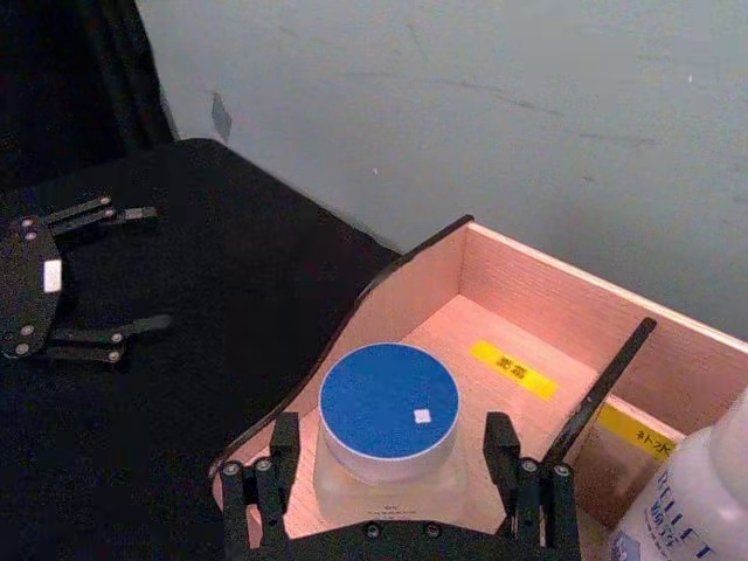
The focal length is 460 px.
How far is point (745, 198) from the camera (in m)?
0.228
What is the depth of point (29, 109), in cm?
68.4
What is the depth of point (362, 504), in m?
0.161
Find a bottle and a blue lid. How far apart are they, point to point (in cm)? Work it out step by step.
Bottle: at (690, 517), depth ≈ 12.5 cm
Blue lid: at (388, 397), depth ≈ 16.6 cm
Gap in the image plane ≈ 8.4 cm
Depth gap = 16.6 - 12.5 = 4.1 cm
Straight-line distance = sqrt(gap in the image plane^2 + depth gap^2) = sqrt(8.4^2 + 4.1^2) = 9.3 cm
